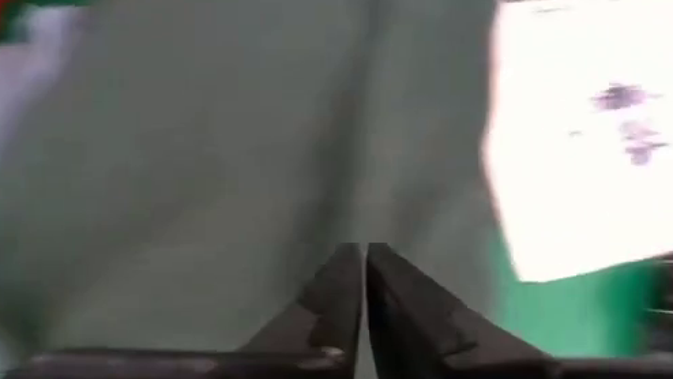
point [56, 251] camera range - 10 in
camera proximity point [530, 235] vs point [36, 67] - Point [36, 67]
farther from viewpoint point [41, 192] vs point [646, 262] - Point [646, 262]
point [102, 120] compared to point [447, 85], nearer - Point [102, 120]
